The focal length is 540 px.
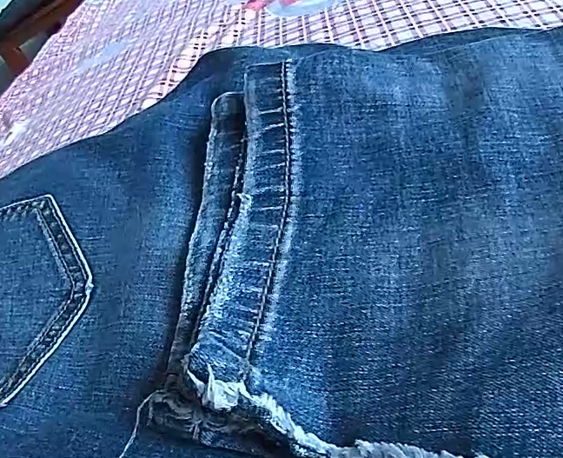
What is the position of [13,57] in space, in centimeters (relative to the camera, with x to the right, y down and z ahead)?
(-70.2, -51.9, 133.2)

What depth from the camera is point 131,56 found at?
0.415m

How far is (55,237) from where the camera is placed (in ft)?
0.734

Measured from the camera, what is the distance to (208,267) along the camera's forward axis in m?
0.177

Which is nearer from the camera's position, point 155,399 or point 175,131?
point 155,399

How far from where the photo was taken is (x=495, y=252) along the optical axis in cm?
14.1

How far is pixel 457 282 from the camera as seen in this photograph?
142 millimetres

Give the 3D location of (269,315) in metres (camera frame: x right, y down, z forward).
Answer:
(-0.003, 0.025, 0.158)

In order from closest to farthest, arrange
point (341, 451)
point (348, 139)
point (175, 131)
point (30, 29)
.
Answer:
point (341, 451) → point (348, 139) → point (175, 131) → point (30, 29)

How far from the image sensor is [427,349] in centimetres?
13.5

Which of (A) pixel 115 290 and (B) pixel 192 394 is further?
(A) pixel 115 290

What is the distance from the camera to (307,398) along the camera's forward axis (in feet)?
0.453

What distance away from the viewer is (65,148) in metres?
0.262

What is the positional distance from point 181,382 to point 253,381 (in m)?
0.026

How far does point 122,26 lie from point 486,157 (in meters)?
0.451

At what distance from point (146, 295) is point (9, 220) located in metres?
0.102

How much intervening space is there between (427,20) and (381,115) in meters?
0.120

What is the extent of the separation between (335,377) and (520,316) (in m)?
0.053

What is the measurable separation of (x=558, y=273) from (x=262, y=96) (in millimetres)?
123

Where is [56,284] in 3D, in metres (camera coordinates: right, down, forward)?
(-0.093, 0.022, 0.209)

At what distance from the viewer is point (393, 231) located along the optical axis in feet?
0.537

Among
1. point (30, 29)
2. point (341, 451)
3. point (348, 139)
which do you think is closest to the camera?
point (341, 451)

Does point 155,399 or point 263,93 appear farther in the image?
point 263,93
